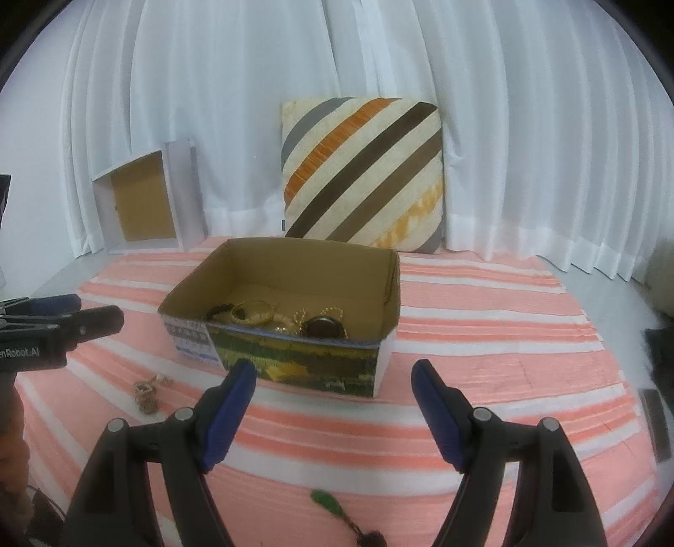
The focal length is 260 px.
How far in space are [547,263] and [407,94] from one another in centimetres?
56.8

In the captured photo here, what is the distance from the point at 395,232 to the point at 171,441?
551 millimetres

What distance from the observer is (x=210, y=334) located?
25.8 cm

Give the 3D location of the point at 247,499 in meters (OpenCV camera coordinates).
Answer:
(-0.074, 0.184, 0.162)

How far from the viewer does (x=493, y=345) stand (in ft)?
1.027

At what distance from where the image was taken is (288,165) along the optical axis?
0.553 m

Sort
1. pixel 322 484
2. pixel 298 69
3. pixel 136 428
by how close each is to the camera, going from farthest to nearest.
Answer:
pixel 298 69
pixel 322 484
pixel 136 428

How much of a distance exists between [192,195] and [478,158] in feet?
2.424

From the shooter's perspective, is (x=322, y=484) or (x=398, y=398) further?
(x=398, y=398)

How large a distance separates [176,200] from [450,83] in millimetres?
722

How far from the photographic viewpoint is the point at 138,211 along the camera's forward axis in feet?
2.272

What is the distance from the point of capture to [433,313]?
389 mm

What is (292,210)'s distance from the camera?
584 mm

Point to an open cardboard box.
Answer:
[392, 290]

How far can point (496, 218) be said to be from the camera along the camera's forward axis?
48.0cm

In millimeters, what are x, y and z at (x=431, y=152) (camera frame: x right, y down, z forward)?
(220, -305, 491)

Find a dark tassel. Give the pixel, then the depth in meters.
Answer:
(333,507), 0.158 meters

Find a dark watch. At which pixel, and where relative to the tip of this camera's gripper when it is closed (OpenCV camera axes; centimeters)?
[323,326], offset (-1.2, 0.7, 17.4)

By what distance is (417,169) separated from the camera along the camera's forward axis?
19.68 inches

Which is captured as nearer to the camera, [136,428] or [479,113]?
[136,428]
